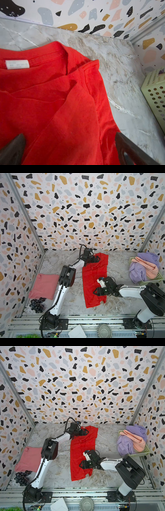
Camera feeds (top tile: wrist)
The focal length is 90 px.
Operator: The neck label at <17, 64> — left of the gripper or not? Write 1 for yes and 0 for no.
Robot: 1
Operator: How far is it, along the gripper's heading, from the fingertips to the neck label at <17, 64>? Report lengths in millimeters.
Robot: In the gripper's forward direction, the gap from the tips to the neck label at <17, 64> measures 60mm.
